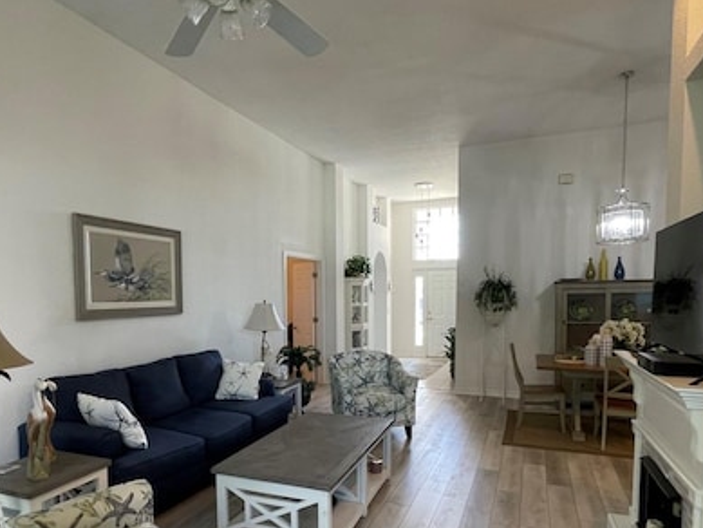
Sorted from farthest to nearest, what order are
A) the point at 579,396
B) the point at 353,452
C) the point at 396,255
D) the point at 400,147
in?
the point at 396,255
the point at 400,147
the point at 579,396
the point at 353,452

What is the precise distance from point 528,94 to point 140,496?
4828 mm

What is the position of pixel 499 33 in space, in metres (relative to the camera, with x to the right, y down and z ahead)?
(1.06, -1.63, 3.75)

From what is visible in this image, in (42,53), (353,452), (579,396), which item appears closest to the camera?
(353,452)

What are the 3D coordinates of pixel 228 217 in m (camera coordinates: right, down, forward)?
(-1.32, -0.45, 5.01)

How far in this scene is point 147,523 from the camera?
1.82m

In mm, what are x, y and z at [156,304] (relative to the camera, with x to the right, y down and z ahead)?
(-1675, 369, 3880)

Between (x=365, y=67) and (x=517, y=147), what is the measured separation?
9.94ft

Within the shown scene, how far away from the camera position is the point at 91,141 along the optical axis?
342cm

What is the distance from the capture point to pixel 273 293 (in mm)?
5848

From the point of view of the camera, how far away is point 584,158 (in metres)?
6.17

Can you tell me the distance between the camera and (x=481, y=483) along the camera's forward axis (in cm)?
333

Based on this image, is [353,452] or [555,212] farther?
[555,212]

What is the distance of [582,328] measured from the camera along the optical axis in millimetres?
5803

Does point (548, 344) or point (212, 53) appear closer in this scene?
point (212, 53)

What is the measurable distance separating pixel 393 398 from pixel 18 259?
121 inches

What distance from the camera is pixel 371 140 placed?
619 cm

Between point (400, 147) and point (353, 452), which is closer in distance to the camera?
point (353, 452)

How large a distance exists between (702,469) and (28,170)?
3.79 metres

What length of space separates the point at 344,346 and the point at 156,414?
438 cm

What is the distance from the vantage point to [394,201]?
10.6m

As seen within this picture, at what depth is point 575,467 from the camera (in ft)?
12.0

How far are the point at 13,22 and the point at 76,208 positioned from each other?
112 centimetres
